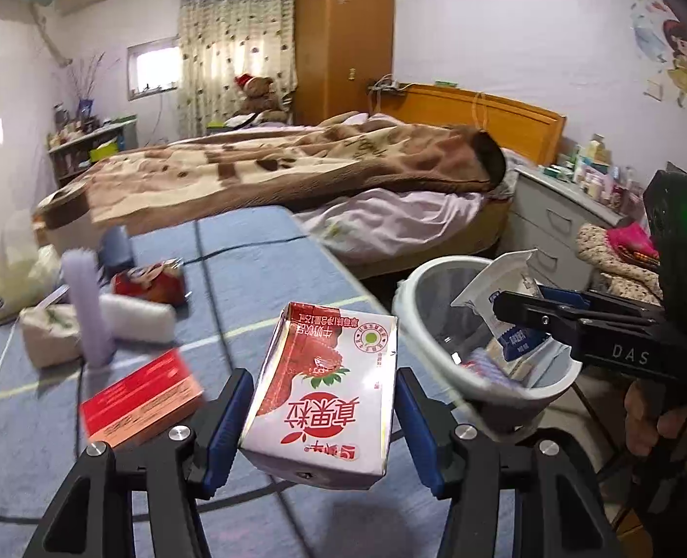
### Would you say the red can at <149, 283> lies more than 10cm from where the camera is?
yep

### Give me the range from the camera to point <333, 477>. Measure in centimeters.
Looks like 8.6cm.

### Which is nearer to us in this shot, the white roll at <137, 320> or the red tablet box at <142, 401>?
The red tablet box is closer.

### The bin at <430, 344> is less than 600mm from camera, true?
yep

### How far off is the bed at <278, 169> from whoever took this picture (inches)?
Close to 35.9in.

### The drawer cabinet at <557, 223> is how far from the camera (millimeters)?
742mm from the camera.

